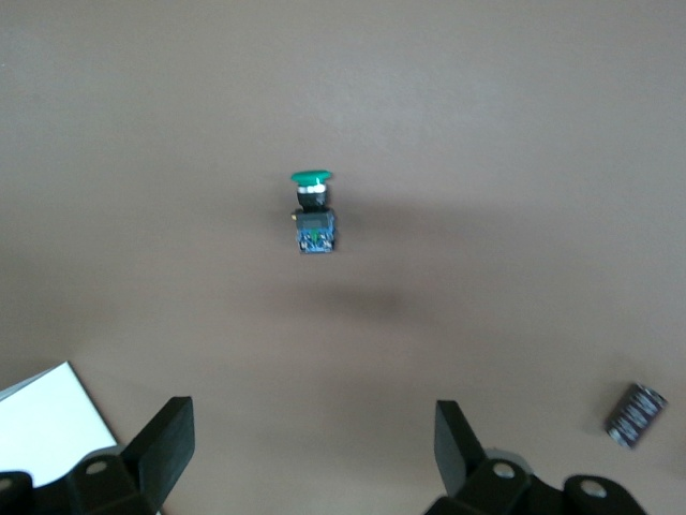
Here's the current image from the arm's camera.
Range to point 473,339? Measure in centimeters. 44.1 cm.
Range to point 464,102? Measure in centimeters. 38.5 cm.
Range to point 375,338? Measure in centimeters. 45.2 cm.
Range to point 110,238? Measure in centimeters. 45.6 cm.
